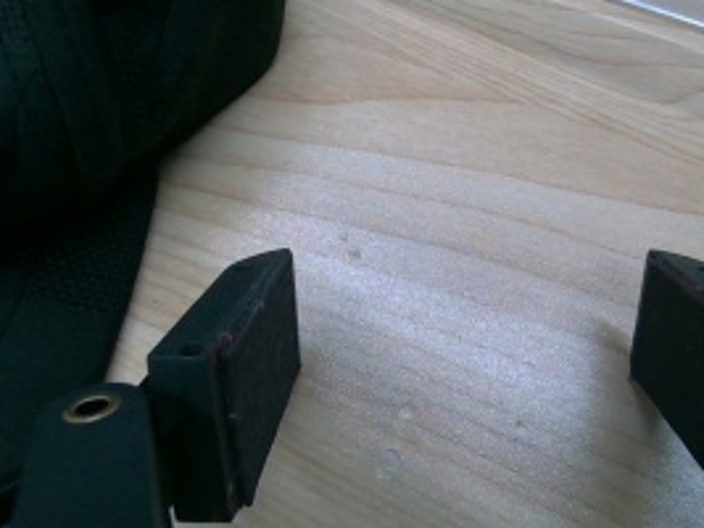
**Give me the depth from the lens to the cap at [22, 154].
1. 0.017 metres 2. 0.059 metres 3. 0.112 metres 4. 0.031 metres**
3

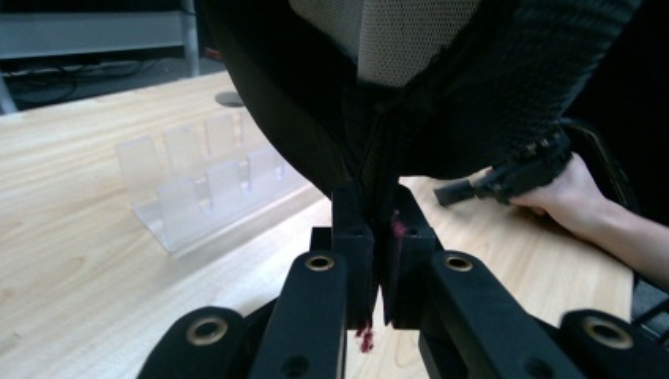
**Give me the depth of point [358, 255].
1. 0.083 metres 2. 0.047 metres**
1

